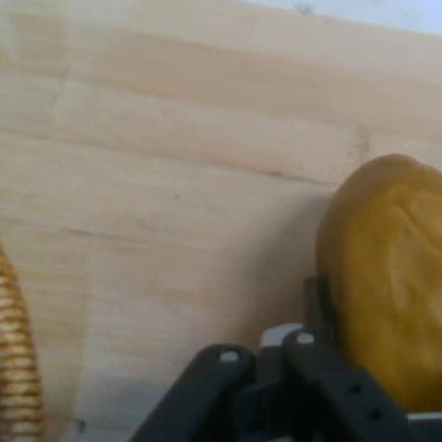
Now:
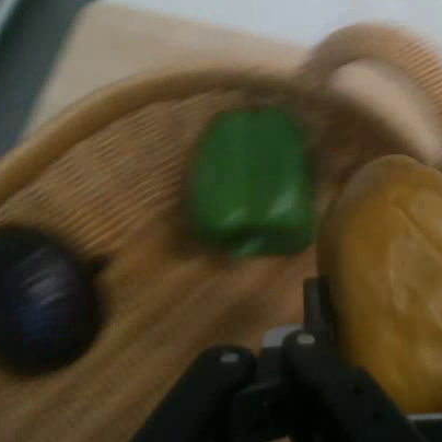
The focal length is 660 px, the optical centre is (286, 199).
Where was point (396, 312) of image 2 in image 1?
moved
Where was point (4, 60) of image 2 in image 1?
out of view
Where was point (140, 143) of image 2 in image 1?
out of view
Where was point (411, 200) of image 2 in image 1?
moved
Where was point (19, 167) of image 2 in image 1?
out of view
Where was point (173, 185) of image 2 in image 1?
out of view
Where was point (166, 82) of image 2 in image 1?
out of view
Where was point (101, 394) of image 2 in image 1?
out of view
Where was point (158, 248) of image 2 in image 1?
out of view
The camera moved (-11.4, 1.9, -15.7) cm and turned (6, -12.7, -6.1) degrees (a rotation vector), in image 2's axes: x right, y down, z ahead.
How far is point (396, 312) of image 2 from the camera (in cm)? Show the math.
Match in image 1: it moved, so can't triangulate
Depth by eye ≈ 15.1 cm
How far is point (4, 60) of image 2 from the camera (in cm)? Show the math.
Match in image 1: out of view, so can't triangulate
Depth by eye ≈ 48.6 cm
